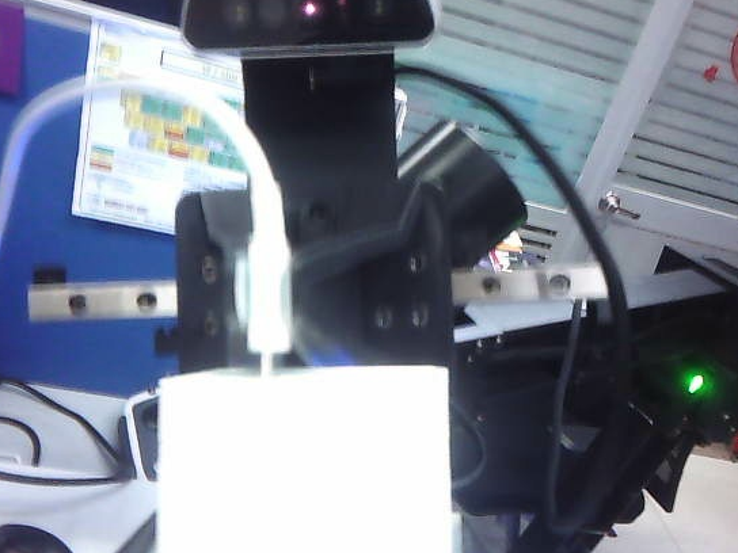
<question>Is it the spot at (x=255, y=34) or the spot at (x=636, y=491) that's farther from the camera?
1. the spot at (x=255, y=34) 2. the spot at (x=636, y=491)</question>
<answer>2.</answer>
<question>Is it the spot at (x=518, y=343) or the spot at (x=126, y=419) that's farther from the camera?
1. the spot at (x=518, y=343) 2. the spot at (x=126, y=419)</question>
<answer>2.</answer>
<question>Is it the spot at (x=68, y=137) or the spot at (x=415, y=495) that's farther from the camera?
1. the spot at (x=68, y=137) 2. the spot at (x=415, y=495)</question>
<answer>1.</answer>
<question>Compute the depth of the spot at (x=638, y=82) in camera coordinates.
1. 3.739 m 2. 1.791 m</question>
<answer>2.</answer>
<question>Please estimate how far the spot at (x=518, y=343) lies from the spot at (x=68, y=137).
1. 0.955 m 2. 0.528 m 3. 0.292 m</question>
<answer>2.</answer>
